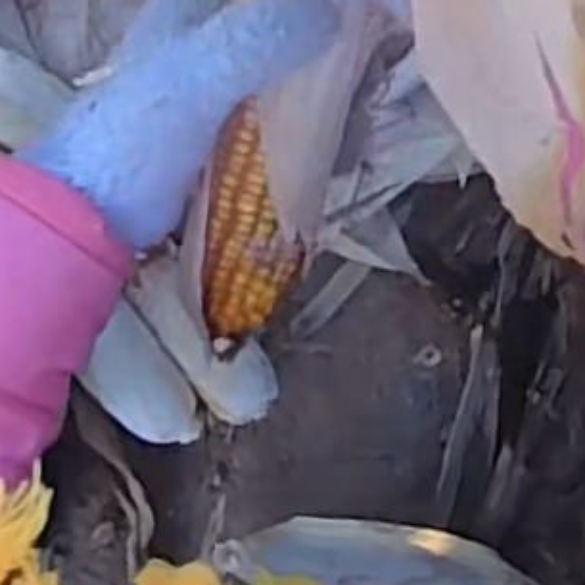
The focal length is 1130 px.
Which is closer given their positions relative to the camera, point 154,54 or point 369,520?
point 154,54

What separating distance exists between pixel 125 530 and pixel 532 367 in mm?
320

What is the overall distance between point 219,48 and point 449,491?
1.874 feet

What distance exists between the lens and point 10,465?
0.381 metres

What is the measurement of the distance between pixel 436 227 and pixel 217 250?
1.480ft

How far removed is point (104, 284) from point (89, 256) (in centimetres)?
1.8

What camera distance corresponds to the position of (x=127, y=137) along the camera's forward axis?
14.45 inches

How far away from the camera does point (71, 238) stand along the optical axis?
37.1cm

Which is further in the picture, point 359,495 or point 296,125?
point 359,495

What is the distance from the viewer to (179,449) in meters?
0.872

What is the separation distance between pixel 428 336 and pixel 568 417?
12.2cm

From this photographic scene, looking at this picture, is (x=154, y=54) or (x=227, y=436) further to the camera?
(x=227, y=436)

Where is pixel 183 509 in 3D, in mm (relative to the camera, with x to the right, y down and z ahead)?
(-80, 160, 876)

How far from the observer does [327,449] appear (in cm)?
86.4

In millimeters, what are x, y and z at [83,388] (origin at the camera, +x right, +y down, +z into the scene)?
(-146, 66, 827)

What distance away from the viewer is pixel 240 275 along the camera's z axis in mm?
421

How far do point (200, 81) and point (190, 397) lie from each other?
0.505 m

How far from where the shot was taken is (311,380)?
2.826 ft

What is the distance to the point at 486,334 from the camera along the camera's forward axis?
85.2cm

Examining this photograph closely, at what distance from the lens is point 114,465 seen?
2.783 feet

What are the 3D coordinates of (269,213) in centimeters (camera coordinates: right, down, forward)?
(-0.8, -2.8, 40.8)
